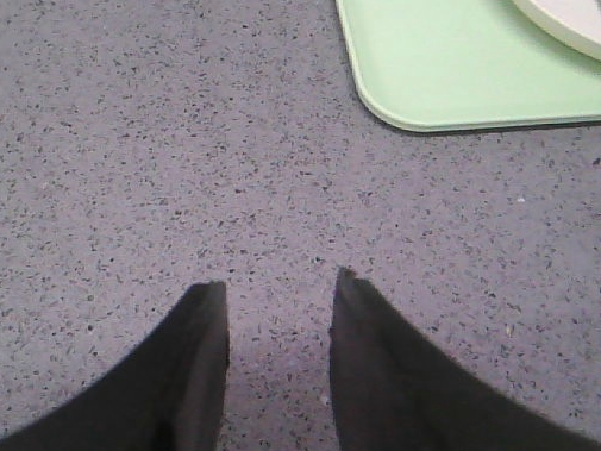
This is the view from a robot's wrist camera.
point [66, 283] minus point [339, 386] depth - 5.8 inches.
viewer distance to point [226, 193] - 11.4 inches.
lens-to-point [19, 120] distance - 11.9 inches.
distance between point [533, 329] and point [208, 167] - 6.7 inches.
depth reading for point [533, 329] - 10.7 inches.
